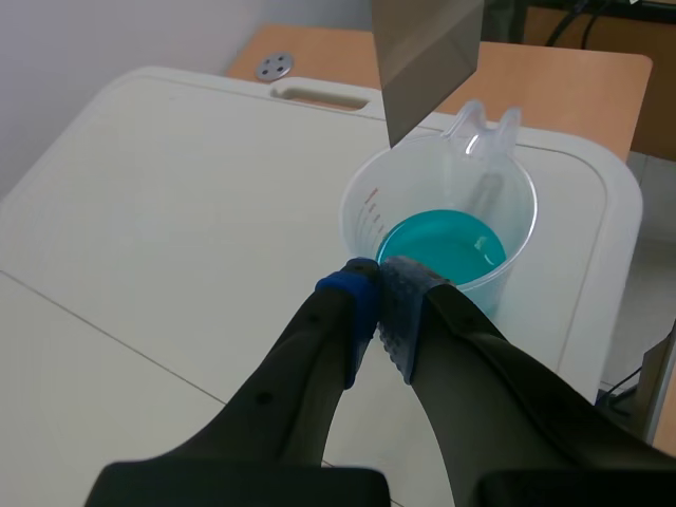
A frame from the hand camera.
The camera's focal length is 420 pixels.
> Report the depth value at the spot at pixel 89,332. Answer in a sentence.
From where the picture was taken, the spot at pixel 89,332 is about 33.5 cm away.
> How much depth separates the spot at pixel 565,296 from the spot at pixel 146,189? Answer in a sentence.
Behind the spot at pixel 565,296, at a greater camera distance, sits the spot at pixel 146,189, by 14.8 cm.
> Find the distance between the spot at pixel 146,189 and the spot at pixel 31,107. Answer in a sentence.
Between the spot at pixel 146,189 and the spot at pixel 31,107, the distance is 29.4 cm.
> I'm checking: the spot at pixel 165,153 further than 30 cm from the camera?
Yes.
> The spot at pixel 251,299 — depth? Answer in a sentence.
The range from the camera to the spot at pixel 251,299 is 31.5 cm.
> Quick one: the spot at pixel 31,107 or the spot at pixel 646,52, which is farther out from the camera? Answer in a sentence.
Of the spot at pixel 646,52 and the spot at pixel 31,107, the one sitting further away is the spot at pixel 646,52.
